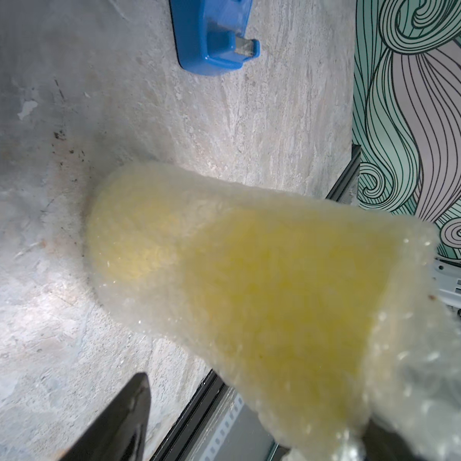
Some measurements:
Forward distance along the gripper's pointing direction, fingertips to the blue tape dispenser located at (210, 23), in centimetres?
Approximately 15.6 cm.

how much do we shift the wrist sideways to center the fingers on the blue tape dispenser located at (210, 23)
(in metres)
0.019 m to the left.

